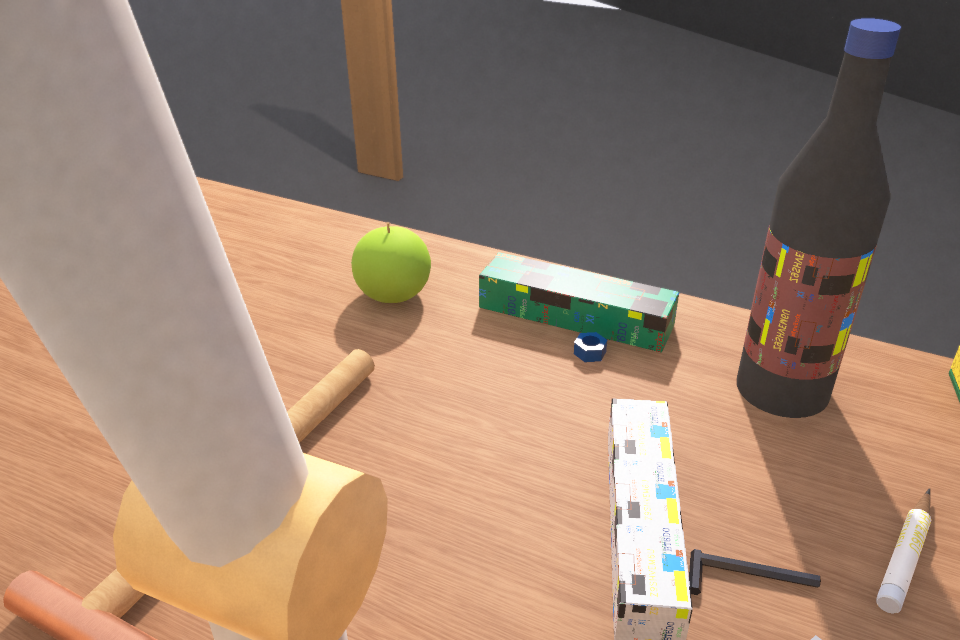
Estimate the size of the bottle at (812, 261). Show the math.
Actual span ≈ 30.5 cm
Endpoints: (768, 412), (884, 20)
Span in pixels = √((884 − 768)² + (412 − 20)²) = 409 px
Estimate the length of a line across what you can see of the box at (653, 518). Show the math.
Actual span ≈ 4.6 cm
Endpoints: (610, 520), (681, 518)
Span in pixels = √((681 − 610)² + (520 − 518)²) = 71 px
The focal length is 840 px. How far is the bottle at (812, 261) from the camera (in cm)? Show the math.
Depth = focal length × actual span ÷ span in pixels = 840 × 30.5 ÷ 409 = 62.6 cm
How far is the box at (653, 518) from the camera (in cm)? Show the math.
Depth = focal length × actual span ÷ span in pixels = 840 × 4.6 ÷ 71 = 54.4 cm
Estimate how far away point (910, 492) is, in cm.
61.3
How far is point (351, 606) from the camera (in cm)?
35.8
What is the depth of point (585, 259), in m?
2.686
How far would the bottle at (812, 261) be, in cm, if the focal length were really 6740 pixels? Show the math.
Depth = focal length × actual span ÷ span in pixels = 6740 × 30.5 ÷ 409 = 502.6 cm
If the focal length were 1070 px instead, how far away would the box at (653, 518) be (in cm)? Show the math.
Depth = focal length × actual span ÷ span in pixels = 1070 × 4.6 ÷ 71 = 69.3 cm
